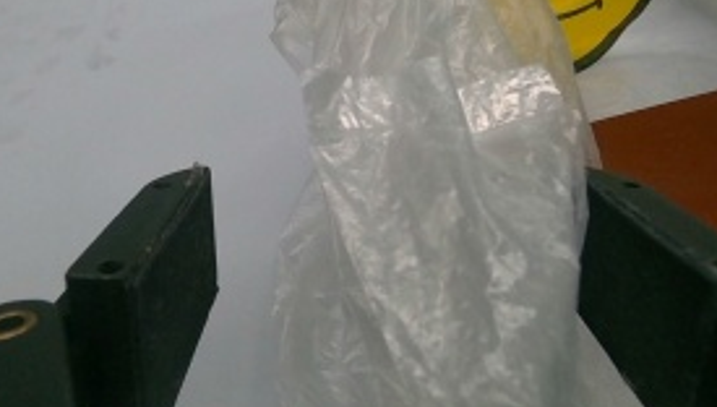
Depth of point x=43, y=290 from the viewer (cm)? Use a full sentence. The distance between the lens and point x=43, y=290 is 17.2 centimeters.
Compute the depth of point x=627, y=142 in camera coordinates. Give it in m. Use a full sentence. The range from the camera to point x=627, y=142 is 0.163 meters.
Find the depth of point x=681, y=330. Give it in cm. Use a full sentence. Point x=681, y=330 lies at roughly 7.4 centimeters from the camera.
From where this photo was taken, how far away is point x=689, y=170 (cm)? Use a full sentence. The z-distance from the camera to point x=689, y=170 is 15.7 centimeters.
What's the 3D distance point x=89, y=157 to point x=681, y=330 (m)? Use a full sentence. A string stretched from point x=89, y=157 to point x=681, y=330 would measure 0.200 meters.
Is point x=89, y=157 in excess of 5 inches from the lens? Yes.
